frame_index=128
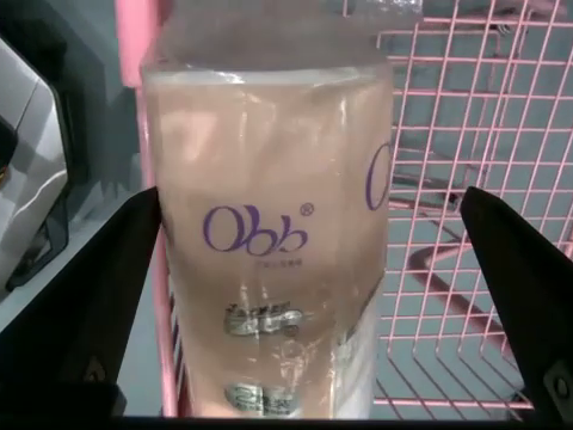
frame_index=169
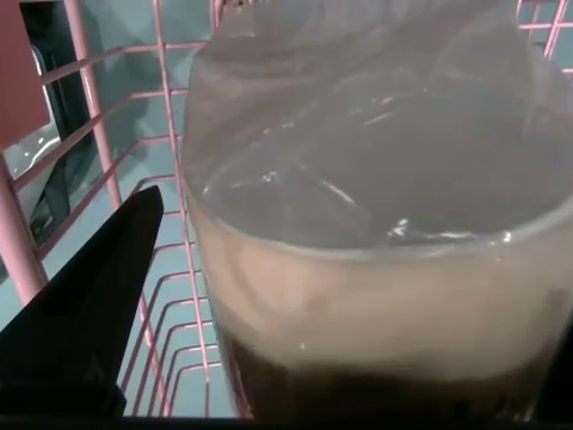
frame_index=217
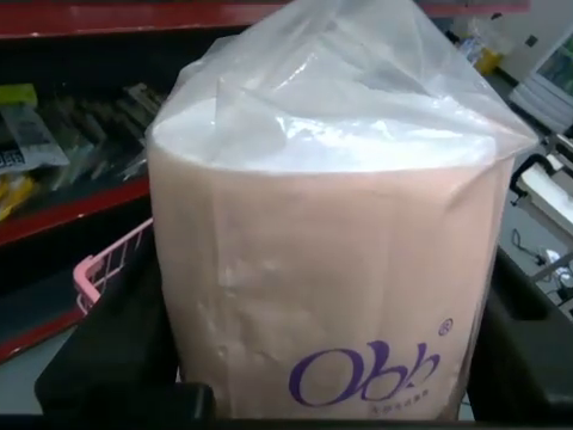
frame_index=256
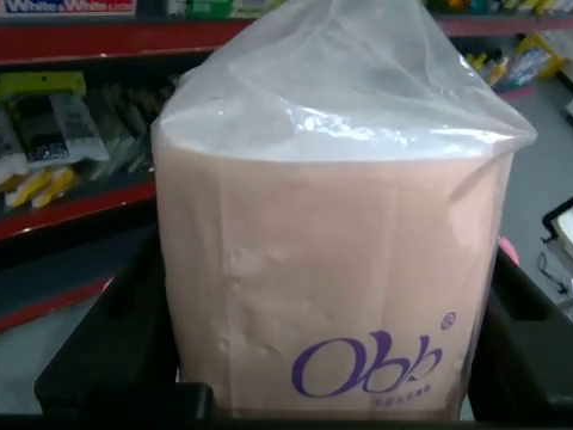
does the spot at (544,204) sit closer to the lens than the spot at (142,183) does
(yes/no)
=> no
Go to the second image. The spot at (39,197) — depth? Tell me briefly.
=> 0.662 meters or so.
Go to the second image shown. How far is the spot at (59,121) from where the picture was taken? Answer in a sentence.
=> Its depth is about 0.589 meters.
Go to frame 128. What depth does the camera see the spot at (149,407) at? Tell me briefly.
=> Roughly 1.046 meters.
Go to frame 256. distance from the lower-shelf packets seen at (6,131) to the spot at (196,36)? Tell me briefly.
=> Around 0.427 meters, point to point.
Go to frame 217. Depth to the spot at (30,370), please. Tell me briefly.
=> Maybe 1.026 meters.
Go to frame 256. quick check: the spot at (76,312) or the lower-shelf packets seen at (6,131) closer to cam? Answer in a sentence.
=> The lower-shelf packets seen at (6,131) are nearer.
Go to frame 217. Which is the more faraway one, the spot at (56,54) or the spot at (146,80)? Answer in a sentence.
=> My answer is the spot at (146,80).
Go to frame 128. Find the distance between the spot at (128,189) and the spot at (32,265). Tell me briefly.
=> roughly 0.245 meters
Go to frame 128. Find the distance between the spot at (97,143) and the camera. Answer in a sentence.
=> The camera is 0.820 meters from the spot at (97,143).
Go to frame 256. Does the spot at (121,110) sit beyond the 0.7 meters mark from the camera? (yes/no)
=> yes
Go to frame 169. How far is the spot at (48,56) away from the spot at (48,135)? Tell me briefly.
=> Close to 0.114 meters.
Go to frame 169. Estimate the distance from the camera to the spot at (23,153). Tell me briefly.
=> Around 0.599 meters.
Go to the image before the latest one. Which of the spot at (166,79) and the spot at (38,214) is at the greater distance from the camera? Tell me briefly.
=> The spot at (166,79), by depth.
